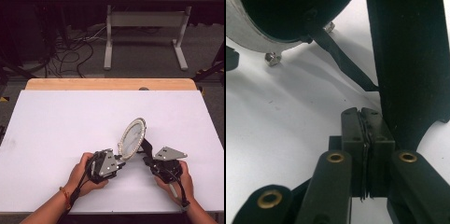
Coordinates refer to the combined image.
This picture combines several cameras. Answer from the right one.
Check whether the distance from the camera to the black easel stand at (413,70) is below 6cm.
No.
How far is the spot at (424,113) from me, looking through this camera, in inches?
Approx. 4.5in.
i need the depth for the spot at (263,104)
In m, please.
Approx. 0.137m.
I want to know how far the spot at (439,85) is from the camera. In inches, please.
Approx. 4.7in.
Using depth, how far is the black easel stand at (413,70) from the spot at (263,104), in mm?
Approx. 96mm.
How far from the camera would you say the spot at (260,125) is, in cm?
Approx. 12.8cm.
